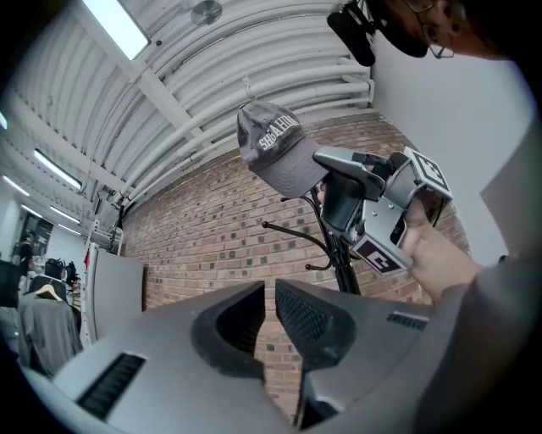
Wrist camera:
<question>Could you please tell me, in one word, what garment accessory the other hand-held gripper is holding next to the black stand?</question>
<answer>Cap</answer>
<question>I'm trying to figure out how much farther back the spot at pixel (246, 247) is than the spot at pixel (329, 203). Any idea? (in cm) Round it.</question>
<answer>59</answer>
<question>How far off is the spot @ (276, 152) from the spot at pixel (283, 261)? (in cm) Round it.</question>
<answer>59</answer>
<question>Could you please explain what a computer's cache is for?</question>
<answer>A cache keeps frequently used data close at hand so that it can be accessed more quickly.</answer>
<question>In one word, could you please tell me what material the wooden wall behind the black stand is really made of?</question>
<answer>Brick</answer>
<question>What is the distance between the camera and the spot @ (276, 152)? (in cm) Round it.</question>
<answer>19</answer>
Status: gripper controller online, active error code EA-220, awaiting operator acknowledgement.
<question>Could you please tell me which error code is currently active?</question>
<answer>The active error code is EA-220.</answer>
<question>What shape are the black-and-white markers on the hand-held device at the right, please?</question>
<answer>Square</answer>
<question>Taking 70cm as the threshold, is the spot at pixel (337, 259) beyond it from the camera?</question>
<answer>nope</answer>
